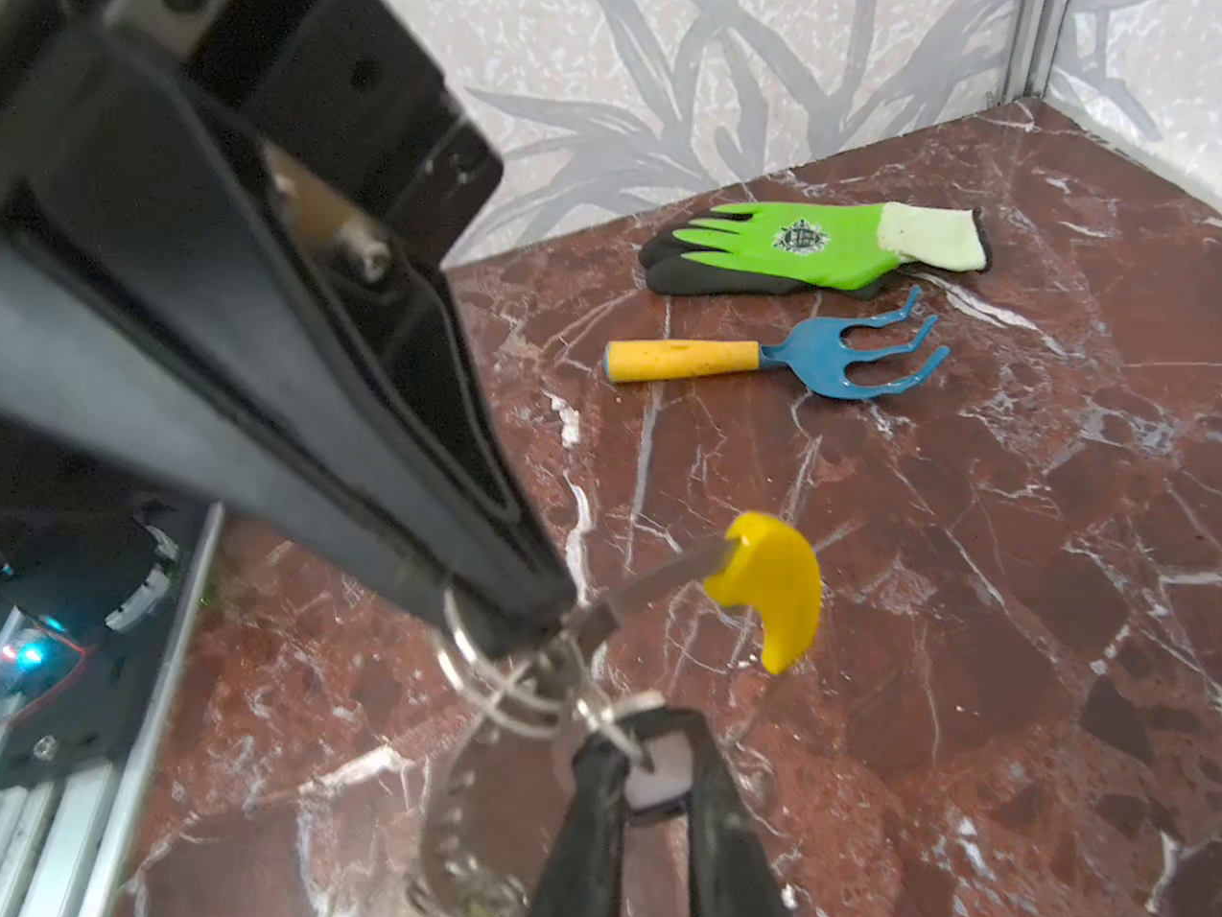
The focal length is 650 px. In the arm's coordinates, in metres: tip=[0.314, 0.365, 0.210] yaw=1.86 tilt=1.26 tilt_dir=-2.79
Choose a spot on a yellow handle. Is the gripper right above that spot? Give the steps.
Yellow handle: at (635, 360)
Going straight down, the gripper lands at: (639, 780)
Gap right in the image ≈ -0.035 m
Gap up in the image ≈ 0.296 m
Image right, in the arm's axes = (cos(yaw), sin(yaw)) = (cos(1.86), sin(1.86)) = (-0.285, 0.958)
Image up, in the arm's axes = (-sin(yaw), cos(yaw)) = (-0.958, -0.285)
Move = gap right · image right + gap up · image up = -0.035 · (-0.285, 0.958) + 0.296 · (-0.958, -0.285) = (-0.274, -0.118) m
Target = tip + move = (0.314, 0.365) + (-0.274, -0.118) = (0.040, 0.247) m
Length of the move = √((-0.274)² + (-0.118)²) = 0.298 m
Lined up (within 0.02 m)? 0.298 ≥ 0.02, so no
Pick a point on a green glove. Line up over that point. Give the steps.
Green glove: at (782, 247)
Going straight down, the gripper lands at: (639, 780)
Gap right in the image ≈ 0.077 m
Gap up in the image ≈ 0.390 m
Image right, in the arm's axes = (cos(yaw), sin(yaw)) = (cos(1.86), sin(1.86)) = (-0.285, 0.958)
Image up, in the arm's axes = (-sin(yaw), cos(yaw)) = (-0.958, -0.285)
Move = gap right · image right + gap up · image up = 0.077 · (-0.285, 0.958) + 0.390 · (-0.958, -0.285) = (-0.396, -0.037) m
Target = tip + move = (0.314, 0.365) + (-0.396, -0.037) = (-0.082, 0.328) m
Length of the move = √((-0.396)² + (-0.037)²) = 0.398 m
Lined up to begin with (within 0.02 m)? 0.398 ≥ 0.02, so no
